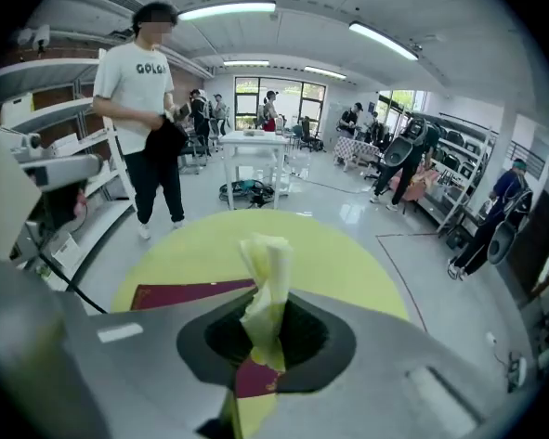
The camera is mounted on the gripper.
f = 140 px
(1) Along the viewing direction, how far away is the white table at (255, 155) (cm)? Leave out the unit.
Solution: 141.2
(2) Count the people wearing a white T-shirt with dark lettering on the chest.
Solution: There is one.
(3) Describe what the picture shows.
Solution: A gripper holds a crumpled pale yellow item over a round yellow-green surface in a bright workshop with shelves and several people.
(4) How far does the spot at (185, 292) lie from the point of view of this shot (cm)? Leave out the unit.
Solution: 17.9
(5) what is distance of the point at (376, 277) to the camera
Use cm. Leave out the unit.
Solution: 26.8
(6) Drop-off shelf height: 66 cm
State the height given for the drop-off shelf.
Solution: 66 cm
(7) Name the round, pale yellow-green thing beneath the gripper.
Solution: A round tabletop
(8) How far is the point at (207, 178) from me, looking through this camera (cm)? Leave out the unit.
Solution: 216.3
